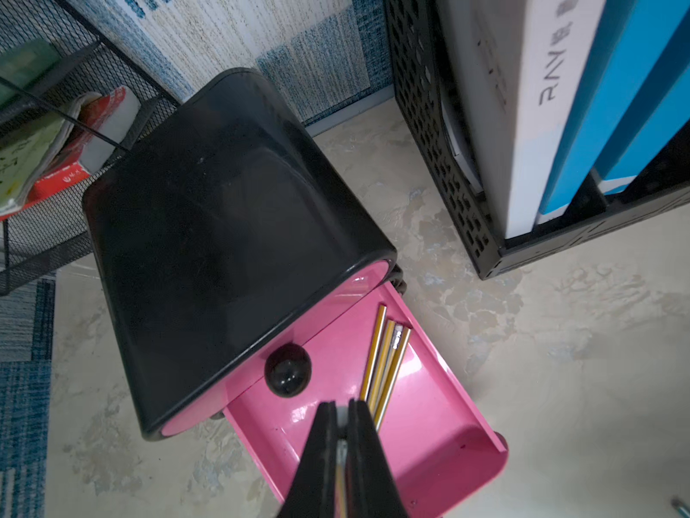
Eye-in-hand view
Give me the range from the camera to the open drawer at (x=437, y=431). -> 10 in.
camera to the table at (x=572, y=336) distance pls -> 11 in.
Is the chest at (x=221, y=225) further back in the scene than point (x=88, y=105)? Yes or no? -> No.
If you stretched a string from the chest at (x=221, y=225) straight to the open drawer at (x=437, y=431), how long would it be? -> 9 in.
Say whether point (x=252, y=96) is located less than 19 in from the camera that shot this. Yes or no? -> Yes.
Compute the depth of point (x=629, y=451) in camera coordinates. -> 10 in.
